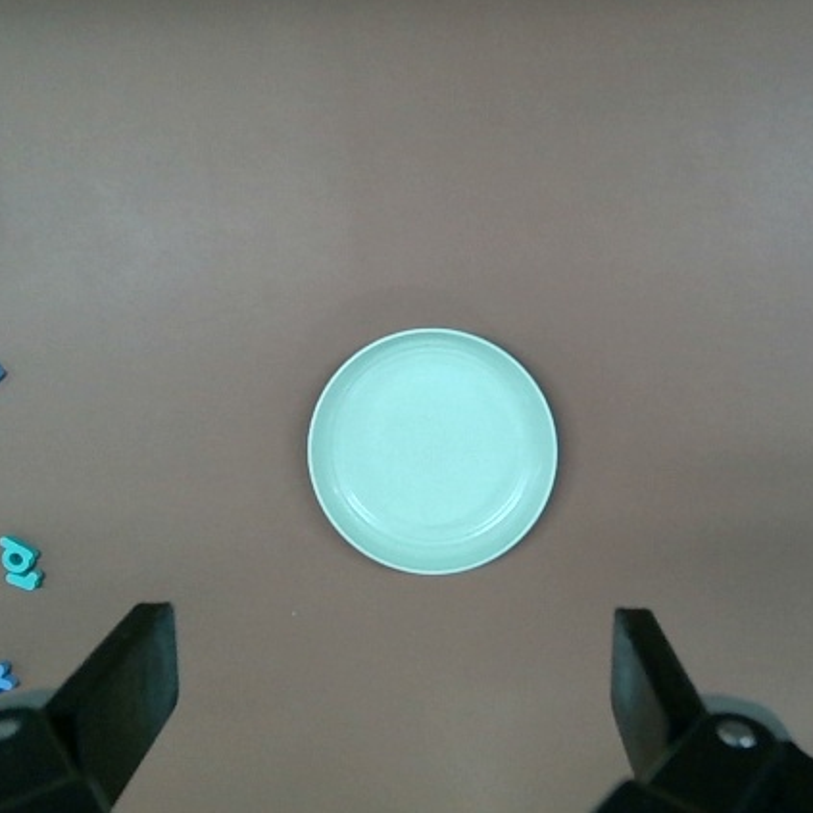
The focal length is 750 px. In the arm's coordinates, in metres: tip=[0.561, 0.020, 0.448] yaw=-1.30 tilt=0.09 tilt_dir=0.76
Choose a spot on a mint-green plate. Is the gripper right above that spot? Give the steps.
Mint-green plate: pixel (431, 429)
Where the gripper would land: (454, 405)
Offset right in the image ~ -0.020 m
Offset up in the image ~ -0.018 m
Image right, in the arm's axes = (cos(yaw), sin(yaw)) = (cos(-1.30), sin(-1.30)) = (0.267, -0.964)
Image up, in the arm's axes = (-sin(yaw), cos(yaw)) = (0.964, 0.267)
Move = offset right * image right + offset up * image up = -0.020 * (0.267, -0.964) + (-0.018) * (0.964, 0.267) = (-0.023, 0.014) m
New position = tip + move = (0.561, 0.020) + (-0.023, 0.014) = (0.538, 0.034) m
Length of the move = sqrt((-0.023)**2 + 0.014**2) = 0.027 m
Lined up (within 0.02 m)? 0.027 >= 0.02, so no
